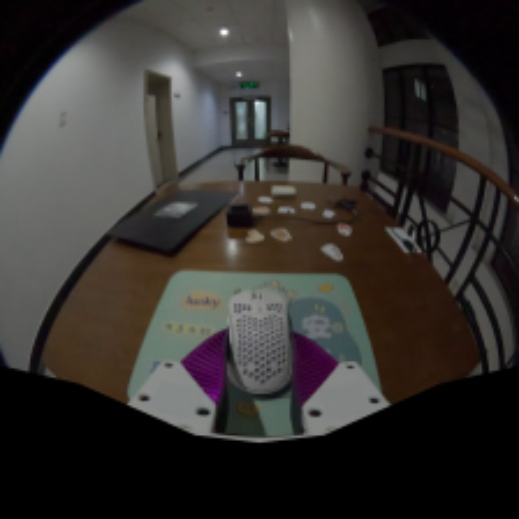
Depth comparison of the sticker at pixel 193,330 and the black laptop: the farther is the black laptop.
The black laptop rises 1.7 cm from the table.
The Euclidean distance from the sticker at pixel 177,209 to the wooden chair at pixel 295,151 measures 103.5 cm.
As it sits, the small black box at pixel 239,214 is 3.2 cm tall.
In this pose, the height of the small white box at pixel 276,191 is 2.0 cm.
